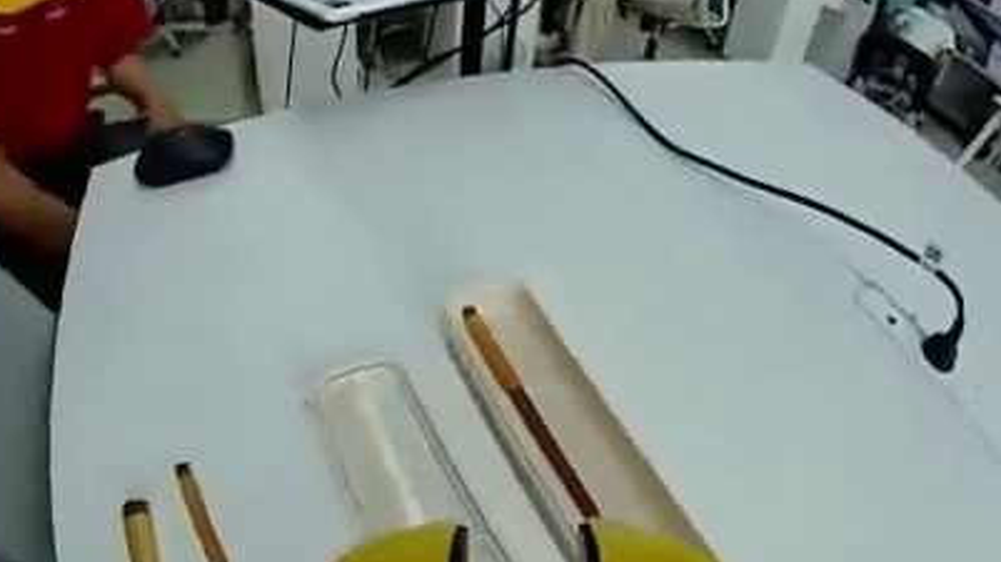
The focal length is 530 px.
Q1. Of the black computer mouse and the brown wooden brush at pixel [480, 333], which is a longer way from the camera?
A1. the black computer mouse

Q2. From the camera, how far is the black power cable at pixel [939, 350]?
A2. about 320 mm

